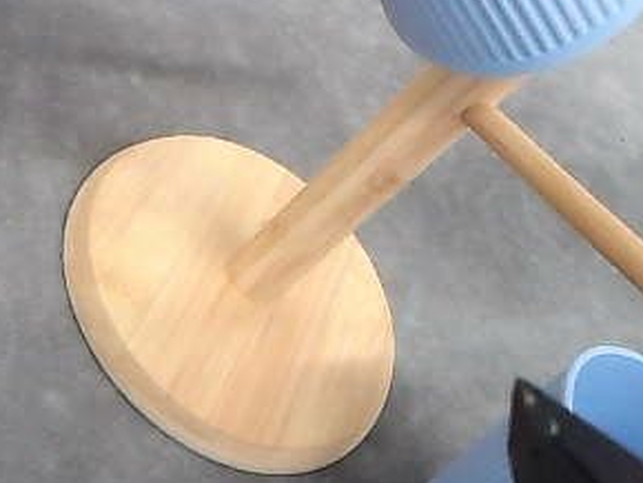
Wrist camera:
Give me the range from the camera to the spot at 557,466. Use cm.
Around 11.3cm

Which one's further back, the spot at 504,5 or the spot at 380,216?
The spot at 380,216

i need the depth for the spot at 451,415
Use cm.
Around 45.7cm

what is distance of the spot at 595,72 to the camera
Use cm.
Around 76.3cm

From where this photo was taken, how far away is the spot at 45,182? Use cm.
Around 39.4cm

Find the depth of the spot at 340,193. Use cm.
Around 36.1cm

